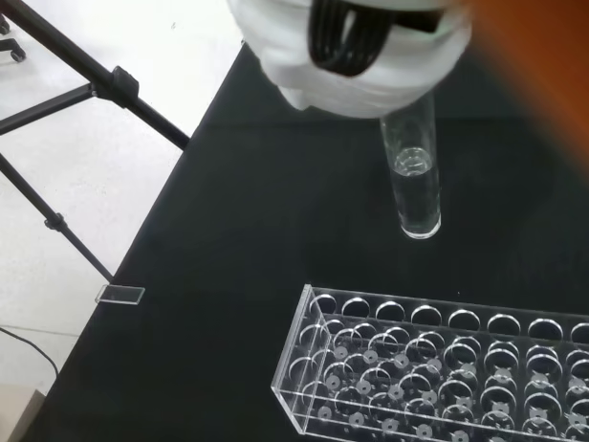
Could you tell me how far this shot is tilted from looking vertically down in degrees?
About 44 deg.
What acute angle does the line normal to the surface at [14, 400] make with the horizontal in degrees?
About 85 deg.
